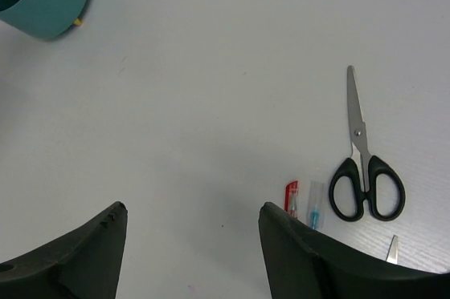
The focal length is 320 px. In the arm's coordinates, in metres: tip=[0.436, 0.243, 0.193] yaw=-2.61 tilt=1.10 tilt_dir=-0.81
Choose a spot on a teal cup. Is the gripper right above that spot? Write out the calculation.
Teal cup: at (40, 0)
Spot straight below the gripper: (272, 218)
Gap right in the image ≈ -0.272 m
Gap up in the image ≈ 0.289 m
Image right, in the arm's axes = (cos(yaw), sin(yaw)) = (cos(-2.61), sin(-2.61)) = (-0.862, -0.507)
Image up, in the arm's axes = (-sin(yaw), cos(yaw)) = (0.507, -0.862)
Move = gap right · image right + gap up · image up = -0.272 · (-0.862, -0.507) + 0.289 · (0.507, -0.862) = (0.381, -0.111) m
Target = tip + move = (0.436, 0.243) + (0.381, -0.111) = (0.817, 0.132) m
Distance to move = √(0.381² + (-0.111)²) = 0.397 m
Lined up (within 0.02 m)? 0.397 ≥ 0.02, so no
